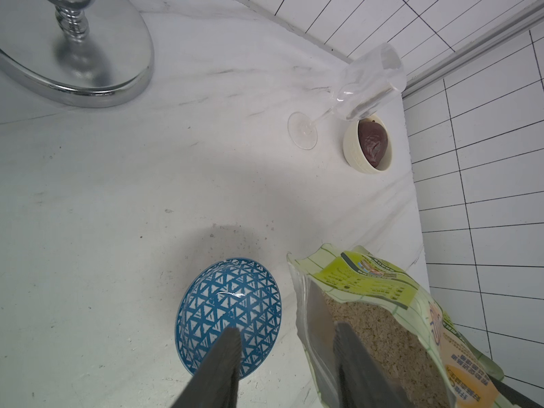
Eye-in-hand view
How far forward until the jaws are level with the breakfast bowl at <226, 310>, in m?
Approximately 0.112 m.
Quick one: is the breakfast bowl at <226, 310> leftward of the tool tip? Write 1 for yes and 0 for no.
1
